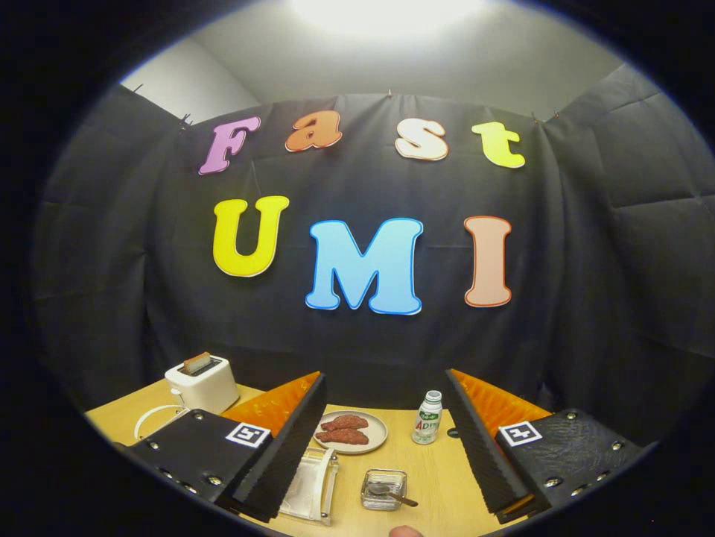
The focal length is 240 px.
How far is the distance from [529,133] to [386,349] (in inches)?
42.55

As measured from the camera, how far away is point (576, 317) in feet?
1.69

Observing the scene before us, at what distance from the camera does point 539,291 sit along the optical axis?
62.1 centimetres

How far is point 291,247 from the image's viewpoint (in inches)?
28.76

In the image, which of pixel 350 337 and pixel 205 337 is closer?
pixel 350 337

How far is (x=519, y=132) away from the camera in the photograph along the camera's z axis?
648 mm

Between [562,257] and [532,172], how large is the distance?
0.36 meters

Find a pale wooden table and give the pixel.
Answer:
[436, 477]

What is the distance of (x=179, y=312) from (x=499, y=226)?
3.949 ft

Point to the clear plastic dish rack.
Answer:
(311, 483)

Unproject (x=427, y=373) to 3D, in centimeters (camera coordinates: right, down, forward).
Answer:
(20.1, 35.9, 64.4)

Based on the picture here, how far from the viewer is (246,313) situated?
0.74 m

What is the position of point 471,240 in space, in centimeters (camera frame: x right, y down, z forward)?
(32.8, -9.7, 65.2)

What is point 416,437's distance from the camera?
0.43m

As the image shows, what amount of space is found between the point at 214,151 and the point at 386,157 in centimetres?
73.3

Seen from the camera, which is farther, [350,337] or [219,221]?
[219,221]

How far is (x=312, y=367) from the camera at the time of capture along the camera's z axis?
2.291 ft

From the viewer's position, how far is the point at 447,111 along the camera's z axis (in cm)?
69.4

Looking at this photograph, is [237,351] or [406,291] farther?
[237,351]
